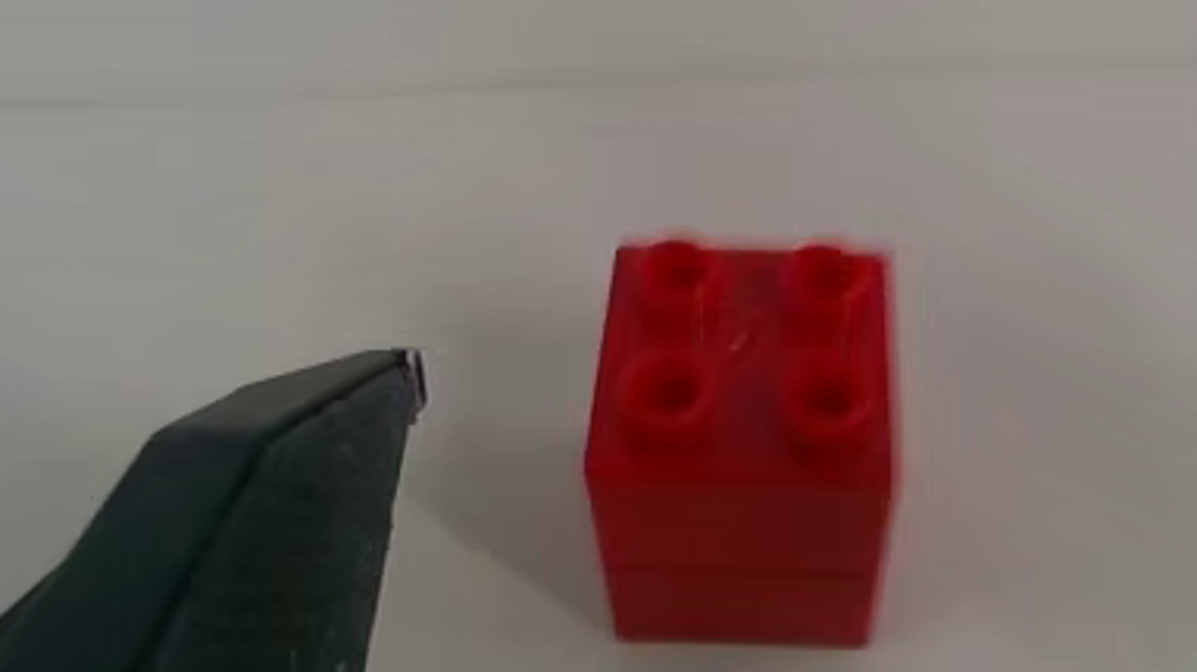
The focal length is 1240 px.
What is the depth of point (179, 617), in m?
0.062
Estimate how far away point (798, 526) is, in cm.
13.2
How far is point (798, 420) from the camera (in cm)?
12.4
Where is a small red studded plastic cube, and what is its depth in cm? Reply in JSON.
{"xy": [745, 442], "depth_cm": 12.8}
